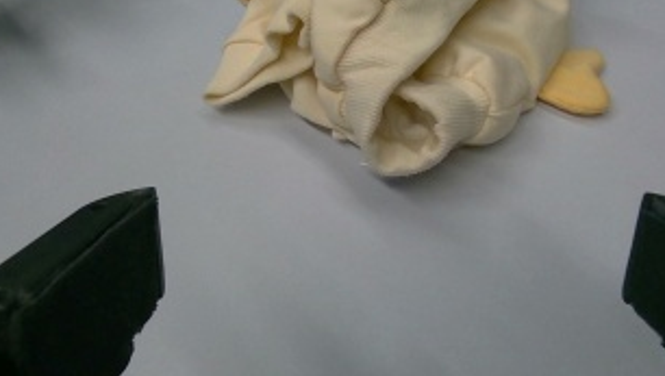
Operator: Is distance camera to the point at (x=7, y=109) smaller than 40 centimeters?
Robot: Yes
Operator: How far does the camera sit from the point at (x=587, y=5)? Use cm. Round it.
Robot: Approx. 25 centimeters
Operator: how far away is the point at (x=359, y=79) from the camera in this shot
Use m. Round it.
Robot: Approx. 0.18 meters
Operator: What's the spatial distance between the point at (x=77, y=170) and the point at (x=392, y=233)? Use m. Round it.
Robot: Approx. 0.16 meters
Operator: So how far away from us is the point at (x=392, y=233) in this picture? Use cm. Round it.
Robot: Approx. 18 centimeters
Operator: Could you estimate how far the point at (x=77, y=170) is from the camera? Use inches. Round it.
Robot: Approx. 9 inches
